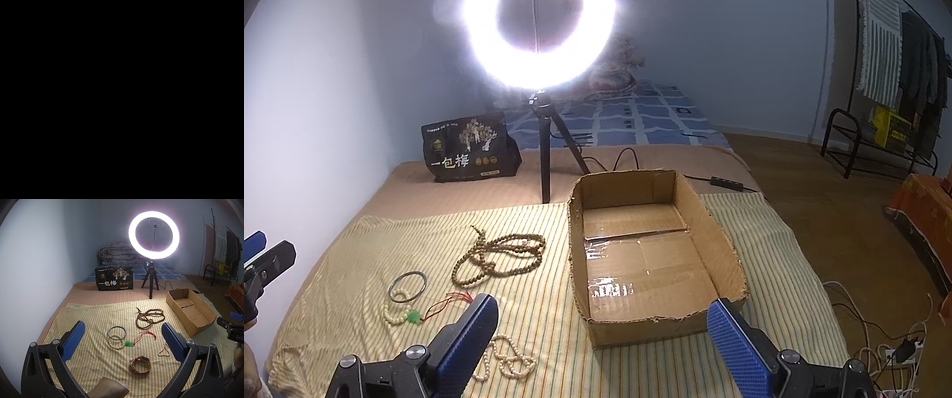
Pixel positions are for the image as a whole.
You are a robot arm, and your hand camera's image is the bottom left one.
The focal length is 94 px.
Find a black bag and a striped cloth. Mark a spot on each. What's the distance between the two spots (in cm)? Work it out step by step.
Black bag: at (114, 278), depth ≈ 58.2 cm
Striped cloth: at (94, 352), depth ≈ 27.3 cm
Difference across the image ≈ 30.3 cm
Depth difference = 58.2 - 27.3 = 30.9 cm
Distance = √(difference across the image² + depth difference²) = √(30.3² + 30.9²) = 43.3 cm
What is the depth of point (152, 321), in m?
0.368
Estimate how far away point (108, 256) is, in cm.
118.0
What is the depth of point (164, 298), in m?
0.501
